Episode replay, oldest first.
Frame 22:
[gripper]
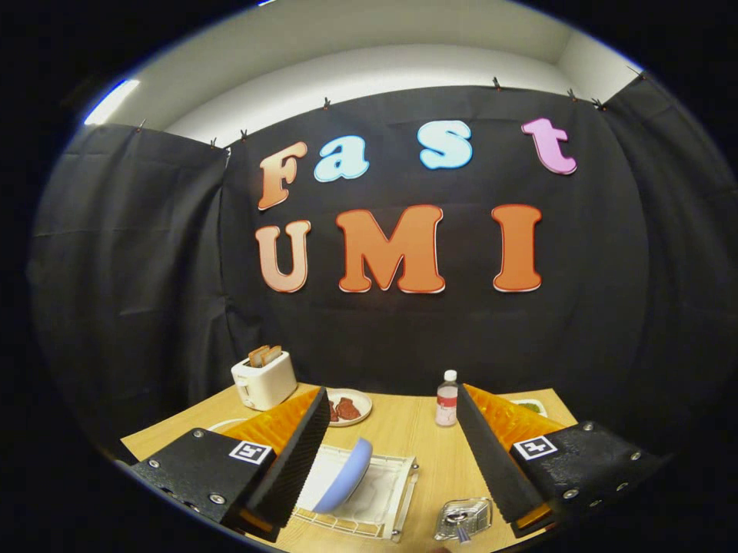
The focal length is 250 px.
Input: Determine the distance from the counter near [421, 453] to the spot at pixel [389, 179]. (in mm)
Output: About 846mm
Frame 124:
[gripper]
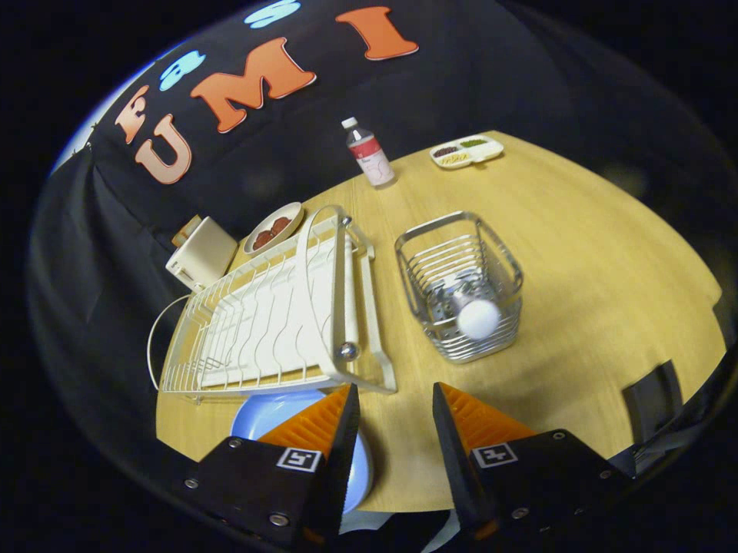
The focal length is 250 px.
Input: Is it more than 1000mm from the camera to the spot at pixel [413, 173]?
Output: No
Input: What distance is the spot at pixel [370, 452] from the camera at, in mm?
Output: About 169mm
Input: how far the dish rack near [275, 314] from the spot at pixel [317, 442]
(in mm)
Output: About 305mm
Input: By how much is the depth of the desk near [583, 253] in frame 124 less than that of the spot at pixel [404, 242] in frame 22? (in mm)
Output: 521mm
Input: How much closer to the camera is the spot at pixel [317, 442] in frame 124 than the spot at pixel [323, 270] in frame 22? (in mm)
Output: 739mm
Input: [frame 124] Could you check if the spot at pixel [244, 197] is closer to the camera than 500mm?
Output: No
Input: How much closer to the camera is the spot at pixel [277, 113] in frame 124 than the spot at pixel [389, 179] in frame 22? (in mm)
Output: 222mm
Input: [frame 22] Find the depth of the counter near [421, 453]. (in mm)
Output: About 396mm
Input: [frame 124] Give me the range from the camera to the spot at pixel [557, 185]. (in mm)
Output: About 274mm
